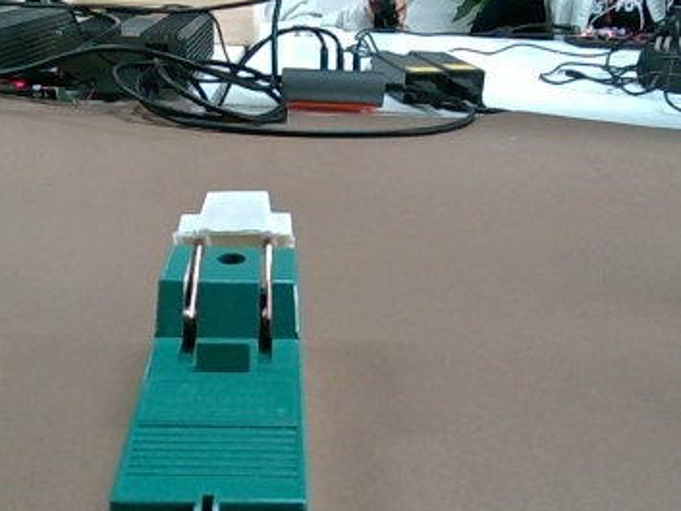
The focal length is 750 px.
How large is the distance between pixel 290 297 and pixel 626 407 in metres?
0.122

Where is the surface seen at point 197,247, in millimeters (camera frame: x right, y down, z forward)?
(-46, -2, 237)

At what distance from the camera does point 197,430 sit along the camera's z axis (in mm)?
177

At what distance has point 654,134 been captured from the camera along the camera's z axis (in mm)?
641

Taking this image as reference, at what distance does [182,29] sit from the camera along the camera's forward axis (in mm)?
722

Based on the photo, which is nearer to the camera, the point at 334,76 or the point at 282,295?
the point at 282,295

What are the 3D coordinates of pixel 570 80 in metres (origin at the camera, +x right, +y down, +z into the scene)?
(0.269, -0.205, 0.906)

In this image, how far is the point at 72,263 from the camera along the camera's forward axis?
1.105 feet

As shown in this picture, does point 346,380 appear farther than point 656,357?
No

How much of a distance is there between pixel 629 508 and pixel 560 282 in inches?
6.15

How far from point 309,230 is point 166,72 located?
1.019 ft

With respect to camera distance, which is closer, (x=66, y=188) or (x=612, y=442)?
(x=612, y=442)

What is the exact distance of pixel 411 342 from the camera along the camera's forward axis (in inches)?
11.30

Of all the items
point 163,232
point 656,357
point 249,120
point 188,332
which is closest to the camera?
point 188,332

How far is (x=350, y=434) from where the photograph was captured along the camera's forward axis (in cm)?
23.0

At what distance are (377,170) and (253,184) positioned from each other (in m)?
0.088

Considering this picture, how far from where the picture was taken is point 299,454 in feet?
0.566

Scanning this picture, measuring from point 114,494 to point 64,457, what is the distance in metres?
0.062

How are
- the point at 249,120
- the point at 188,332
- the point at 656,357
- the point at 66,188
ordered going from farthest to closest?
1. the point at 249,120
2. the point at 66,188
3. the point at 656,357
4. the point at 188,332

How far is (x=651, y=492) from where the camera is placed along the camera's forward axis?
0.212m

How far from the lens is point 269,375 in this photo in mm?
201

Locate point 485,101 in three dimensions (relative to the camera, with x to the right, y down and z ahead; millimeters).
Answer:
(142, -152, 761)

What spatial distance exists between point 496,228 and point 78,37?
1.522 ft
